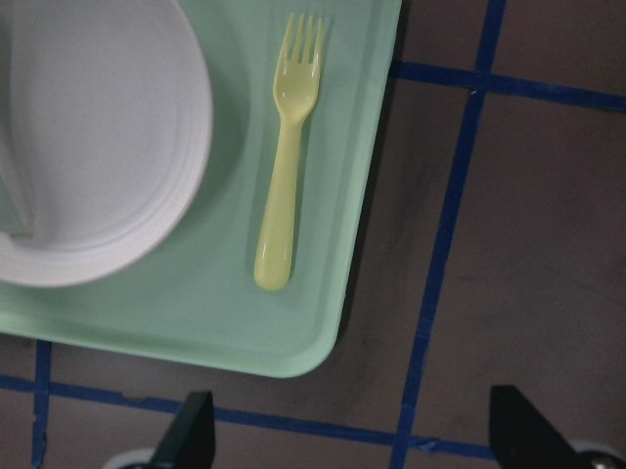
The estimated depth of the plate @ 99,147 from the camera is 0.27 meters.
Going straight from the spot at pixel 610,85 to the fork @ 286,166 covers 0.19 meters.
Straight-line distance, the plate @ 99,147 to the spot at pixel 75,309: 0.11 meters.
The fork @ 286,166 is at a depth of 0.26 meters.
